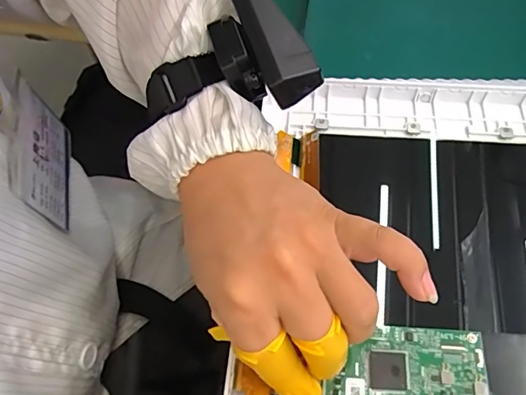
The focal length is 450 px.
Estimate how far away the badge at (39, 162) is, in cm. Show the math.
Edge pixels: (17, 74), (66, 232)
True span: about 12.0 cm
Span in the image = sqrt((66 - 17)^2 + (232 - 74)^2) = 165 px
Distance = focal length * true span / span in the image = 450 * 12.0 / 165 = 32.7 cm
